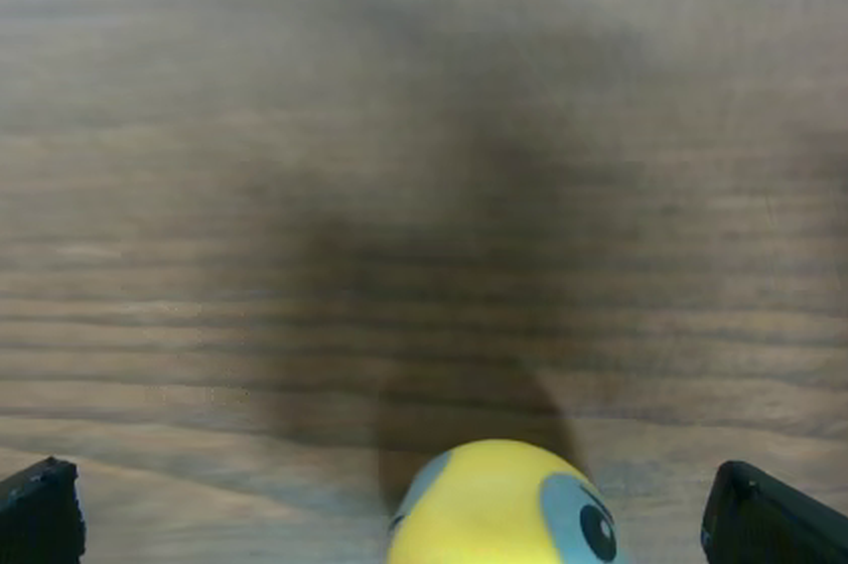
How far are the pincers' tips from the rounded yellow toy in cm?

5.4 centimeters

